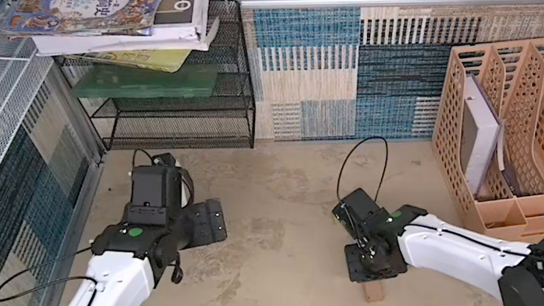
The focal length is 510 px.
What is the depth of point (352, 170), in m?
1.187
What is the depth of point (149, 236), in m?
0.599
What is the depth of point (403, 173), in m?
1.168
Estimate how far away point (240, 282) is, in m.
1.000
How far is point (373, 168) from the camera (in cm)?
119.2
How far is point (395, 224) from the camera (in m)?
0.717
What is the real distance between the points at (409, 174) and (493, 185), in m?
0.183
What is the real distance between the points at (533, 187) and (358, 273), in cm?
46.0
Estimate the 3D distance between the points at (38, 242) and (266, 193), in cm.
47.3
